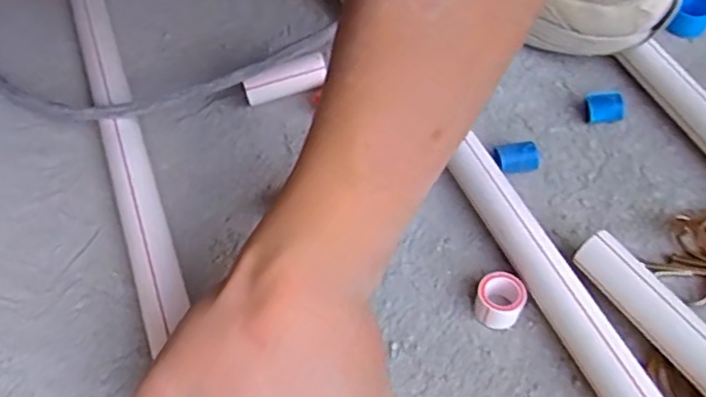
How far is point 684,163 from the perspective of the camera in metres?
0.41

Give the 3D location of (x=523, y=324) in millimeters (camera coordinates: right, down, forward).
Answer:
(94, 69, 349)

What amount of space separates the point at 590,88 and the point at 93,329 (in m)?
0.36

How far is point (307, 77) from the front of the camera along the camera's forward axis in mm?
445

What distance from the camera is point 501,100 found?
443 mm

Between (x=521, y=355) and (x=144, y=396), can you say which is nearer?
(x=144, y=396)

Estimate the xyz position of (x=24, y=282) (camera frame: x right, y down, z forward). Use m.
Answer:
(-0.198, 0.051, 0.385)

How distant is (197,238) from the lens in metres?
0.39

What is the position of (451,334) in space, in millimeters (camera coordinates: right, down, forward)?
(54, 75, 348)

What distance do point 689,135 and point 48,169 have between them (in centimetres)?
41.9

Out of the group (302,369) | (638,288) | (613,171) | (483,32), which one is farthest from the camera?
(613,171)

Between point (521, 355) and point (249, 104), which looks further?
point (249, 104)

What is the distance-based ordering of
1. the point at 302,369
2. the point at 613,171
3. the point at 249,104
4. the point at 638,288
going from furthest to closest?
the point at 249,104 → the point at 613,171 → the point at 638,288 → the point at 302,369

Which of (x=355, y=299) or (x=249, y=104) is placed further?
(x=249, y=104)

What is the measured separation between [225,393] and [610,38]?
1.091ft

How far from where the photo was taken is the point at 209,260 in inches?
15.19

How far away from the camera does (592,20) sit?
41.5 centimetres

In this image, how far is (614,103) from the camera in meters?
0.42

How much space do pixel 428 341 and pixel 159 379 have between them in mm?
150

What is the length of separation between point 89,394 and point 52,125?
0.669 feet

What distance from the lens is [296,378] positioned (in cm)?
25.0

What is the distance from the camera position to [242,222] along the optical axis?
0.40 meters

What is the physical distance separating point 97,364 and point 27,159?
169 mm
